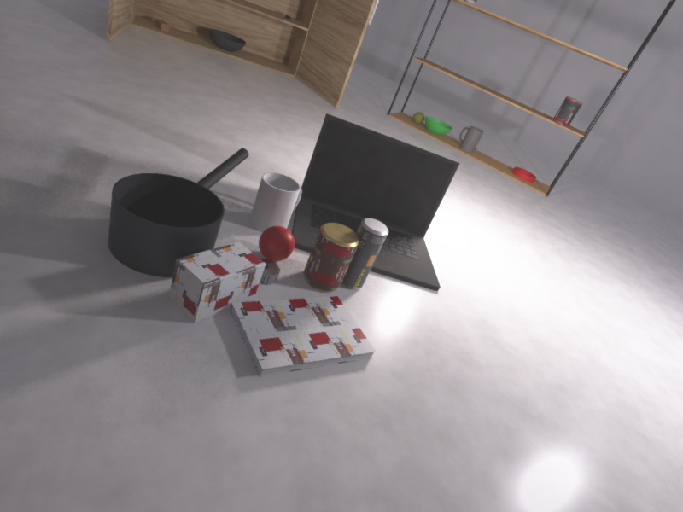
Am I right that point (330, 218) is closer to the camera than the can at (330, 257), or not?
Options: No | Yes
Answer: No
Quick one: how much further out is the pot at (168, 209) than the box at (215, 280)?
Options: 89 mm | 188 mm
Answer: 188 mm
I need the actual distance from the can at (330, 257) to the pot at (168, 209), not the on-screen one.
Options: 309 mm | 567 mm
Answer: 309 mm
